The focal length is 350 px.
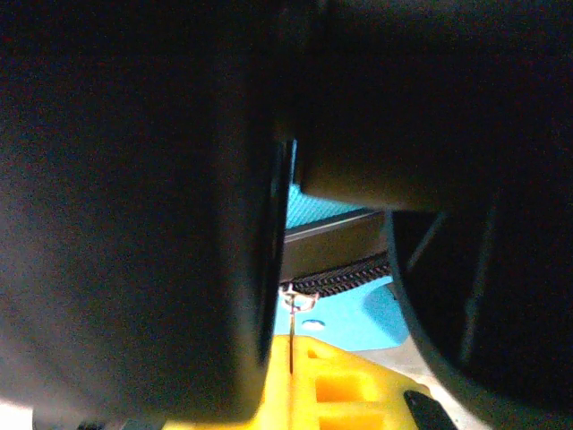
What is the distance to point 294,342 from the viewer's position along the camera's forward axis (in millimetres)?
84

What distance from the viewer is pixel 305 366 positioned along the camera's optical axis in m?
0.072

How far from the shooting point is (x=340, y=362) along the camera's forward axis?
7.4 centimetres

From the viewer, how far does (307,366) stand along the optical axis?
7.2cm

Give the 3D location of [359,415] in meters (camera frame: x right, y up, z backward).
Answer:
(0.012, -0.033, -0.058)

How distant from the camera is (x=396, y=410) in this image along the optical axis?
0.058 meters

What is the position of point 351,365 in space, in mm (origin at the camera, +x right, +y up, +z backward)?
(13, -30, -73)

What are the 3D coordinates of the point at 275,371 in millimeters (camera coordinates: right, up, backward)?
(-2, -31, -71)

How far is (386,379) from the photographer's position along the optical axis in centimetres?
6.7

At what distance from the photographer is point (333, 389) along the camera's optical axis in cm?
7.2

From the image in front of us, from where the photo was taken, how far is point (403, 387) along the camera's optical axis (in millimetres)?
64

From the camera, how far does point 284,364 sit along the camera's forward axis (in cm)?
7.4

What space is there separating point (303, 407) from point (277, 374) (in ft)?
0.036
